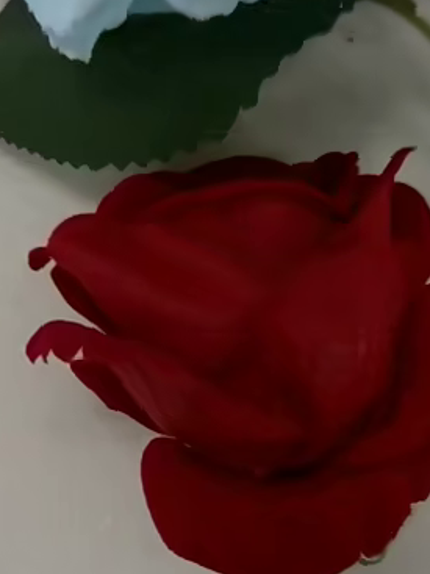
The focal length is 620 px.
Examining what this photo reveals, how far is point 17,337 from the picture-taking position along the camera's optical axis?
15.7cm

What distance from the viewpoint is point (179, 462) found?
0.110 metres

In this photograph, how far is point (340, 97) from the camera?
0.165 metres

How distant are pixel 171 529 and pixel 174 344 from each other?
3.2 centimetres

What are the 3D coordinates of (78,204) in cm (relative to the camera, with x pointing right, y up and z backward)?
(-3.5, 2.1, -16.0)

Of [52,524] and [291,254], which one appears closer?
[291,254]

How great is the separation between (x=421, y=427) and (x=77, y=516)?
93mm

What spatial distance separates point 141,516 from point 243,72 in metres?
0.110

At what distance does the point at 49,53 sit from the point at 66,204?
0.038 metres

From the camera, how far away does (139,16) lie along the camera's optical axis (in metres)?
0.124

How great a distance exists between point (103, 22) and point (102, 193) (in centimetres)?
5.4

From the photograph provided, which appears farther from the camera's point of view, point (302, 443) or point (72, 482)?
point (72, 482)

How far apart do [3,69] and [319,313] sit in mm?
96

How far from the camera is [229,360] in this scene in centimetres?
10.2

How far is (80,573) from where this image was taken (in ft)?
0.507

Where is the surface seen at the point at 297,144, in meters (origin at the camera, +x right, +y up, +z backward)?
(0.022, 0.037, -0.164)

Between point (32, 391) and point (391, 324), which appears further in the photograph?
point (32, 391)

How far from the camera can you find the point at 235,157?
159mm

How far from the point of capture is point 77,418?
0.515 feet

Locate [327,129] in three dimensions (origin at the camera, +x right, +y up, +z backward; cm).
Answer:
(3.0, 4.1, -16.4)

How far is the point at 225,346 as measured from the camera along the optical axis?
10.2 cm
